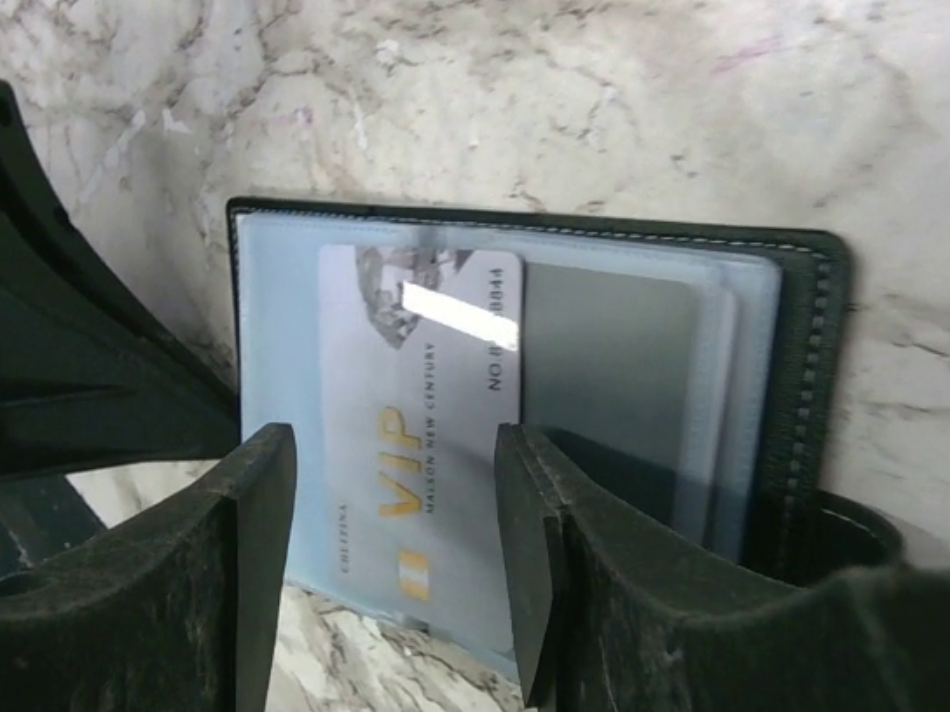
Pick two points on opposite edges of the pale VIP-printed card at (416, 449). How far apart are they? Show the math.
Physical size: about 8.8 cm
Edges: (412, 618), (422, 248)
Apparent size = sqrt((422 - 412)^2 + (618 - 248)^2) = 370 px
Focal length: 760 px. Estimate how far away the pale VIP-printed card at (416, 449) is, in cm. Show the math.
Distance = focal length * physical size / apparent size = 760 * 8.8 / 370 = 18.1 cm
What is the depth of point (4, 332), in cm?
19.8
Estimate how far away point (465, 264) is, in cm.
15.6
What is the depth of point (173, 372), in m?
0.21
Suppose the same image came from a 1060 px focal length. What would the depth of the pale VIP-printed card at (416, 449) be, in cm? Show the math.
Distance = focal length * physical size / apparent size = 1060 * 8.8 / 370 = 25.2 cm
